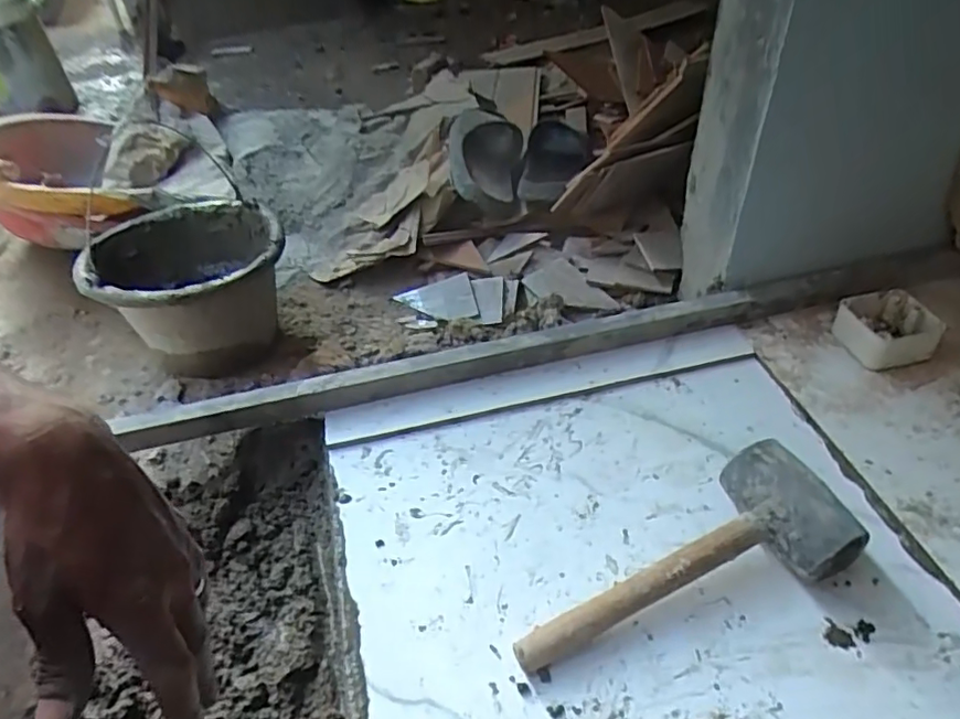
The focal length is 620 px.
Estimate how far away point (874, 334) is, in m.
0.680
